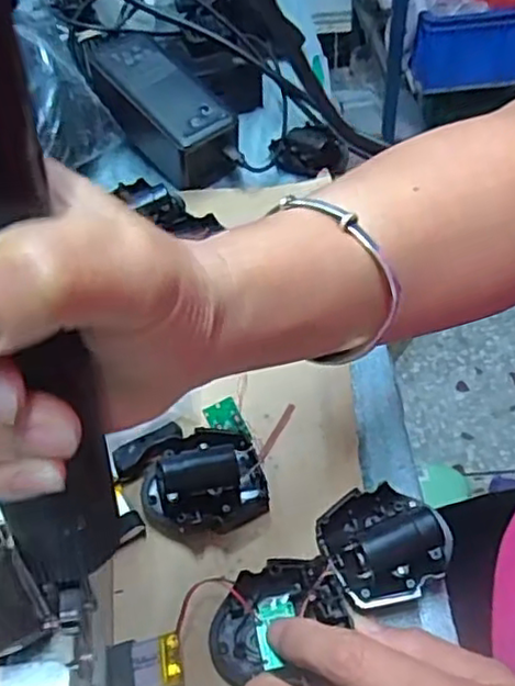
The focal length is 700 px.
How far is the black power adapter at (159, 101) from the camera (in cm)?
53.2
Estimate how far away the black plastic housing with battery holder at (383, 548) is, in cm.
32.6
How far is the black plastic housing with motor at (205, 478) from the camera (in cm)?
34.6
